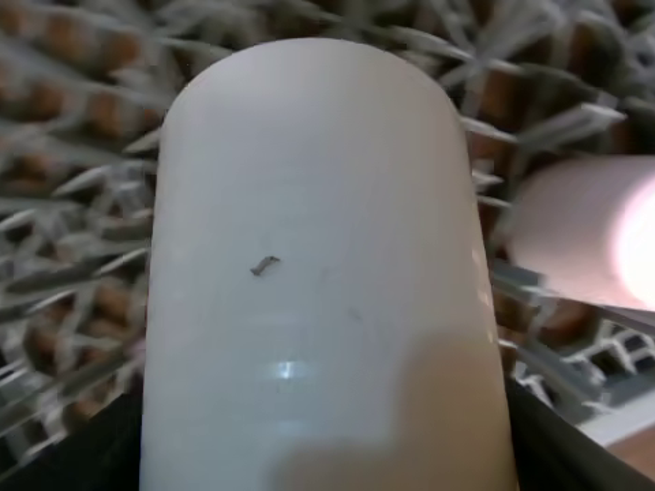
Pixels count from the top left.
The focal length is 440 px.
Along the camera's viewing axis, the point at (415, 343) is 0.067m out.
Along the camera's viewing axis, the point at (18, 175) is 0.271m out.
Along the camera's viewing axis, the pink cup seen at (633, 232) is 0.165m out.
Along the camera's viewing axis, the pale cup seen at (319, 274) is 0.067m out.
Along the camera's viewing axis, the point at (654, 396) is 0.242m out.
